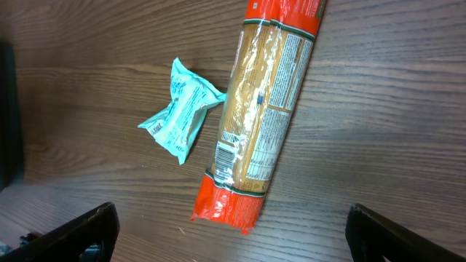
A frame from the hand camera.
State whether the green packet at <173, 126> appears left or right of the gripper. Looks like left.
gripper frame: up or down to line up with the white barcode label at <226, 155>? It's down.
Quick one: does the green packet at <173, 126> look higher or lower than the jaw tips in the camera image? In the camera image, the green packet at <173, 126> appears higher than the jaw tips.
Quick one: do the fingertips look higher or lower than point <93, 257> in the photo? In the photo, the fingertips appear higher than point <93, 257>.
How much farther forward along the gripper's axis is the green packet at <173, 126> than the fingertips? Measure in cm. 21 cm.
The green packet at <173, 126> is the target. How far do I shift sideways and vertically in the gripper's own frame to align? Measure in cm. Move the gripper 8 cm left and 5 cm down.
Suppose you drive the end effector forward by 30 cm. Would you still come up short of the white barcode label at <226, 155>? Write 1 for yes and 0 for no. 0
